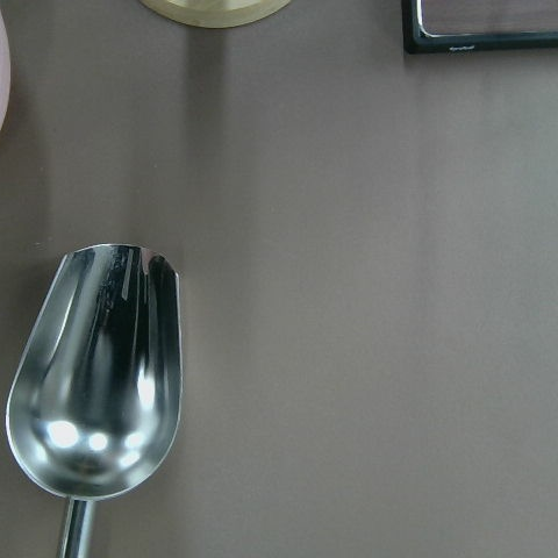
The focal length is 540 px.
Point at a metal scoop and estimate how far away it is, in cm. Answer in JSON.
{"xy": [93, 403], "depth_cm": 31.9}
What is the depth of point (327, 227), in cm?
35.0
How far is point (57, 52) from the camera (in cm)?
34.1
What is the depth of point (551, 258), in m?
0.356
